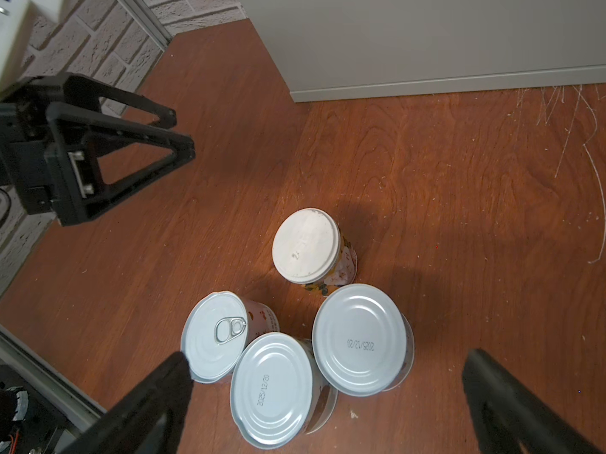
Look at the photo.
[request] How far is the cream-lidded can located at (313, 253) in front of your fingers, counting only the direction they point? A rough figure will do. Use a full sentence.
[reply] Measured along the approach axis, the fingertips are short of the cream-lidded can located at (313, 253) by 14 centimetres.
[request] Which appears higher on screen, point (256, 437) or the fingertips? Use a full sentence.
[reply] In the camera image, the fingertips appear higher than point (256, 437).
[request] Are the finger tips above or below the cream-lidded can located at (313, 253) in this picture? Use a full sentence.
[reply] In the picture, the finger tips are below the cream-lidded can located at (313, 253).
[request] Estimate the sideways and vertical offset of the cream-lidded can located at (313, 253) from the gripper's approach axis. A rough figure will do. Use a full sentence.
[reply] In the gripper's own frame, pointing the fingers straight at the cream-lidded can located at (313, 253) calls for a shift of 1 centimetre left and 6 centimetres down.
